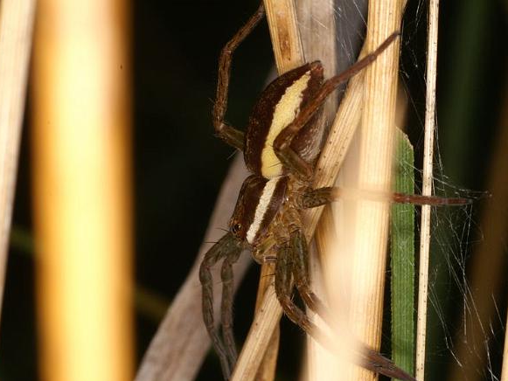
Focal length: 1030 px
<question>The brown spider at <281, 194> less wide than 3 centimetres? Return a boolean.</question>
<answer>true</answer>
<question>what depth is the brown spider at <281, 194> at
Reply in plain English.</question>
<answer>It's roughly 8.6 centimetres from the lens.</answer>
